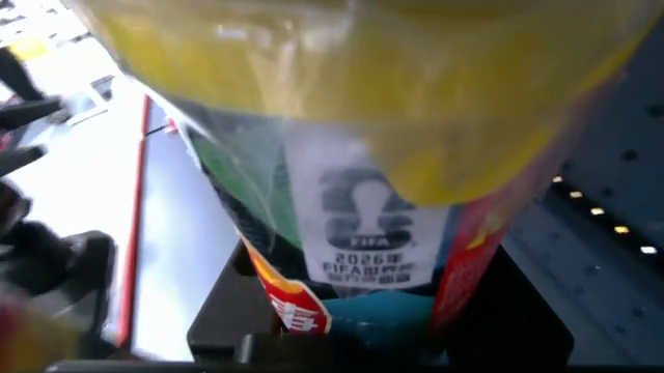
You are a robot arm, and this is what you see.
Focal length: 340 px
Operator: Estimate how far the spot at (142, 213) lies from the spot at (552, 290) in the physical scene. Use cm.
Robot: 36.2
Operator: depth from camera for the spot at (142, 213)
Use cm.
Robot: 34.8
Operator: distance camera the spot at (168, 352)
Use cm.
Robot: 24.8
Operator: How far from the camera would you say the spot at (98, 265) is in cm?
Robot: 46.3
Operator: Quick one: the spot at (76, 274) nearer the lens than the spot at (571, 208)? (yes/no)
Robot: no
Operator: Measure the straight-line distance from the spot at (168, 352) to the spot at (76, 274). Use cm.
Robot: 29.9
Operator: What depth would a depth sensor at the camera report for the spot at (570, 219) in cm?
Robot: 18.7
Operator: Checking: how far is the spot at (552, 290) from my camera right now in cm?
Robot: 21.4
